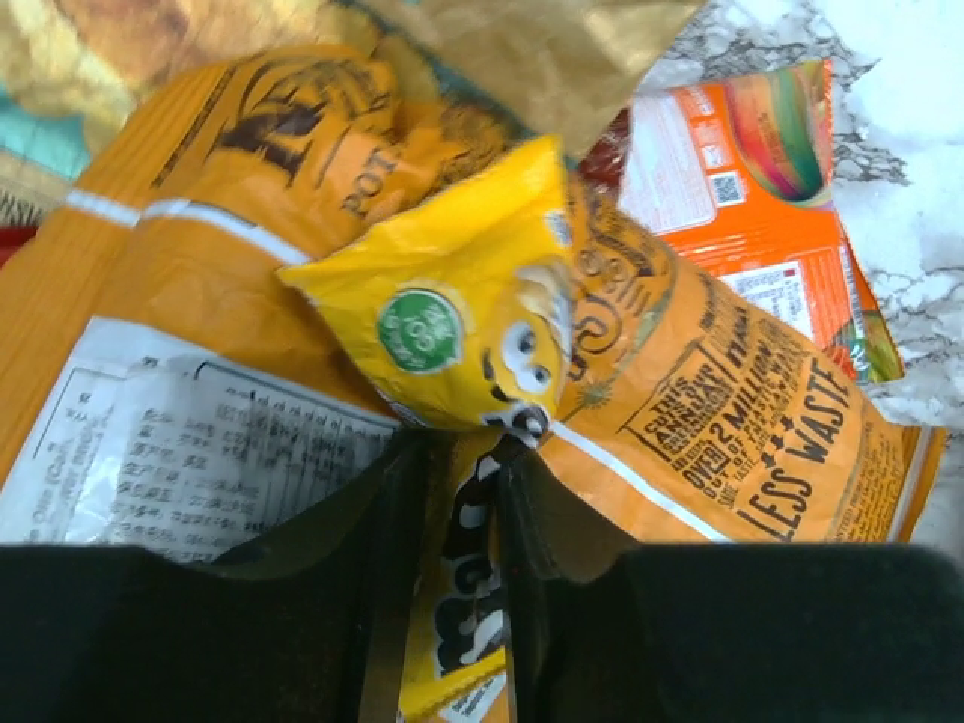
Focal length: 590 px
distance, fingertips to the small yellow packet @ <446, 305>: 48 mm
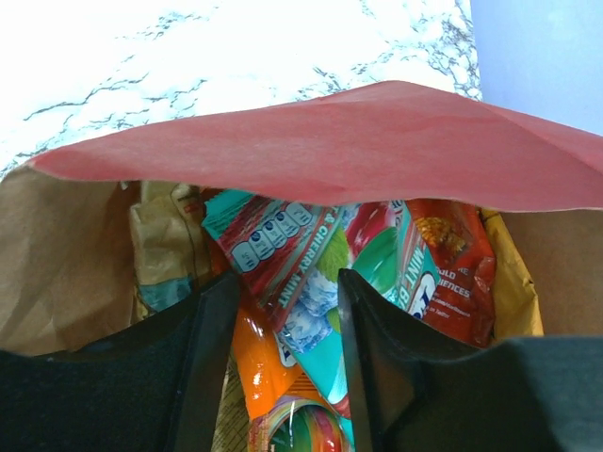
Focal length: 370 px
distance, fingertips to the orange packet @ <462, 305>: 151 mm
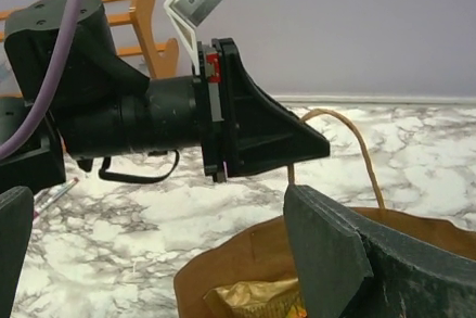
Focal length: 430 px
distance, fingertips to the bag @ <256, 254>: 258 mm
